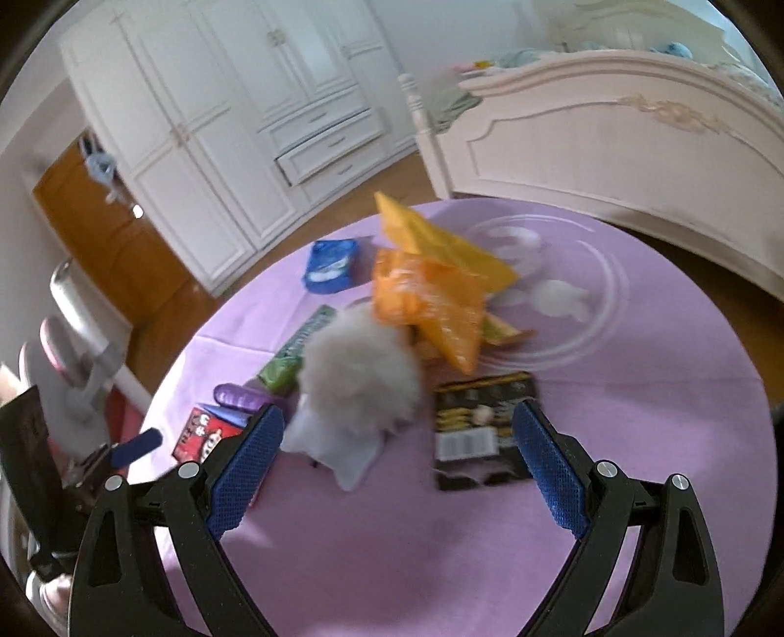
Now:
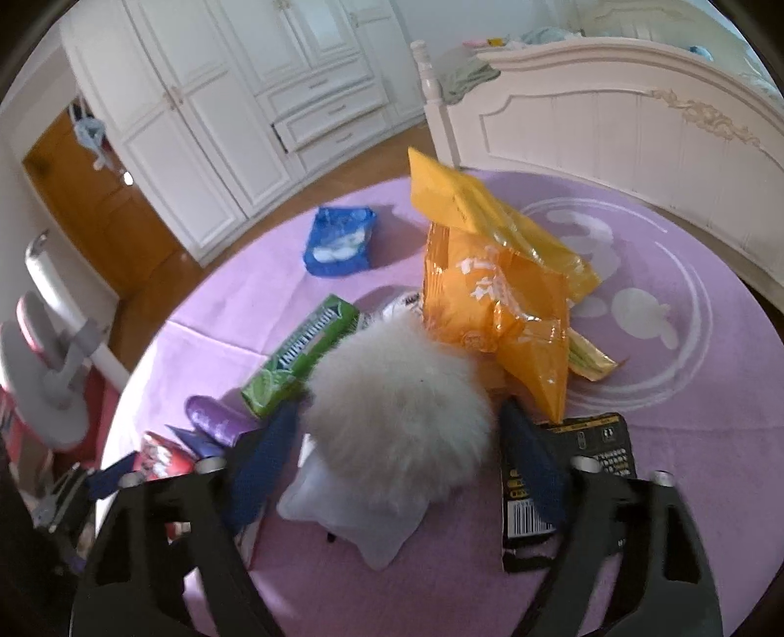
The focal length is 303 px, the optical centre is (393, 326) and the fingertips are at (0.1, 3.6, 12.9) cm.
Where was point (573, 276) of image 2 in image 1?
[493, 276]
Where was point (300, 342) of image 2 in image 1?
[300, 337]
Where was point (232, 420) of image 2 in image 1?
[250, 394]
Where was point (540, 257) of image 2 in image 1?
[465, 264]
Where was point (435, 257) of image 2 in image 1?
[383, 271]
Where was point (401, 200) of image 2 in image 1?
[378, 232]
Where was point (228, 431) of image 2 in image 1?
[247, 400]
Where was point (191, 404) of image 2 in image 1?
[218, 389]
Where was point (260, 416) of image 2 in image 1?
[271, 389]
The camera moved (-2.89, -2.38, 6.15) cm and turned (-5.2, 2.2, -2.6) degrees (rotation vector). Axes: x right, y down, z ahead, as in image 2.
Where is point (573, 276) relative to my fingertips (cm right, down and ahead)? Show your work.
Match in image 1: (493, 276)
Lens distortion: too large to triangulate
Depth ≈ 13.2 cm
Right of the camera ≈ 9.1 cm
Down from the camera ≈ -2.5 cm
Offset = (right, down, depth) − fingertips = (9.1, -2.5, 13.2) − (0.1, 3.6, 12.9) = (9.0, -6.1, 0.3) cm
If I closed now, would that point be between the fingertips? no
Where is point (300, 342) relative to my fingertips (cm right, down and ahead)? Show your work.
Match in image 1: (300, 337)
Lens distortion: small
Without the rotation = (300, 337) rotated by (5.2, -2.2, 2.6) degrees = (287, 305)
Parallax in y = 305 − 342 = -37 px
Pixels from centre = 305 − 326 = -21 px
Depth = (focal length × move down − pixels from centre × move ahead) / parallax = (303 × (-2.38) − (-21) × 6.15) / (-37) = (-721.14 − (-129.15)) / (-37) = -591.99 / (-37) = 16.0 cm
Right of the camera ≈ -5.1 cm
Down from the camera ≈ 0.8 cm
Offset = (right, down, depth) − fingertips = (-5.1, 0.8, 16.0) − (0.1, 3.6, 12.9) = (-5.2, -2.8, 3.1) cm
If I closed now, would that point be between the fingertips? no
